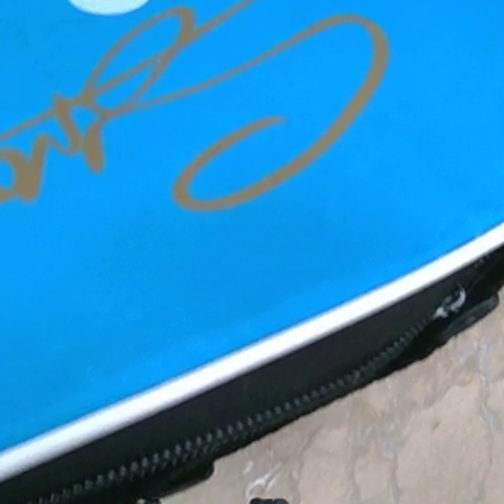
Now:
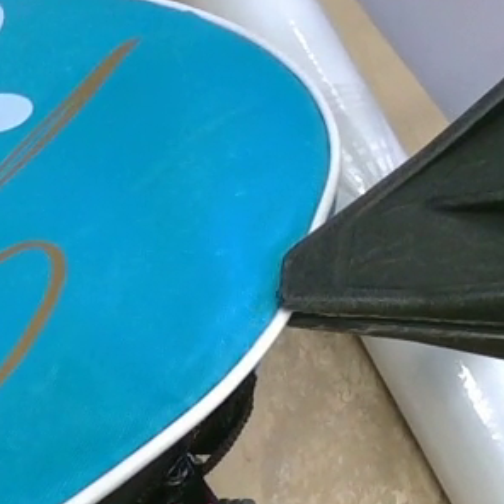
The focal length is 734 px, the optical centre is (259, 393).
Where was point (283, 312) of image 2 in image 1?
moved
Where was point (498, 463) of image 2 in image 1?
out of view
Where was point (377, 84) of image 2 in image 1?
out of view
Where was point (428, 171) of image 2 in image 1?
moved
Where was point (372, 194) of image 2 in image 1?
moved
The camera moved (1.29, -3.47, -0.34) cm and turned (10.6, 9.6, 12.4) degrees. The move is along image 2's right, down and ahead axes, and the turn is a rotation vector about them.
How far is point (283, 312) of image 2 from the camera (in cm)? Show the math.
Same point in image 1: it moved, so can't triangulate
Estimated depth ≈ 14.9 cm
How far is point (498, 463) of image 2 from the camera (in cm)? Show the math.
Same point in image 1: out of view, so can't triangulate
Estimated depth ≈ 33.6 cm
